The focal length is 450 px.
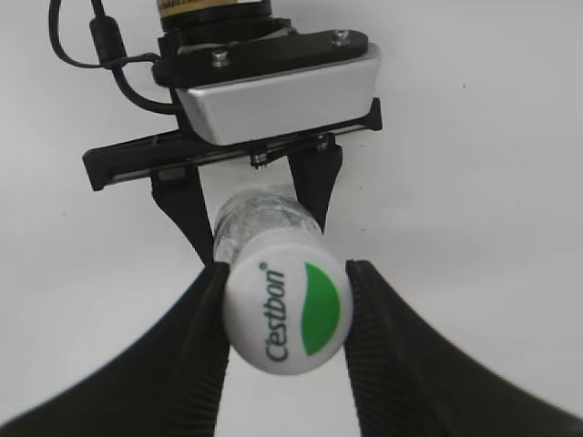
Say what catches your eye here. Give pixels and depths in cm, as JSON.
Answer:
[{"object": "white cap", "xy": [287, 314], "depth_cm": 9.5}]

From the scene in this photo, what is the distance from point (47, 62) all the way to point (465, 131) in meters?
0.305

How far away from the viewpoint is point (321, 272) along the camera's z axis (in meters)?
0.096

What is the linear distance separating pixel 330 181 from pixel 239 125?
9.7 centimetres

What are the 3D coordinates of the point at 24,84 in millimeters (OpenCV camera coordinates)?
(-183, -80, 306)

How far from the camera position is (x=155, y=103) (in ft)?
0.696

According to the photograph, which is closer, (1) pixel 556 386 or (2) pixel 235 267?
(2) pixel 235 267

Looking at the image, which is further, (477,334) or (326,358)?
(477,334)

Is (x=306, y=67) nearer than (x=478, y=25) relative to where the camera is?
Yes

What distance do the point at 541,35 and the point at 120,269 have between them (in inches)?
14.31

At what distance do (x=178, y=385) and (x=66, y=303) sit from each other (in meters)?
0.288

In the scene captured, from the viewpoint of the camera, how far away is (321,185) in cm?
24.2

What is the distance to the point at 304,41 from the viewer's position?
160 millimetres

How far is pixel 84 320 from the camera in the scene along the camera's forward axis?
317mm

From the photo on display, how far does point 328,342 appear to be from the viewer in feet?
0.319

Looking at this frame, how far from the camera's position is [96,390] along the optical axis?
66mm

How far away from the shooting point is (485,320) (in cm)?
35.4

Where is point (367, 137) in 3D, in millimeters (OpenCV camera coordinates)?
(56, -48, 337)
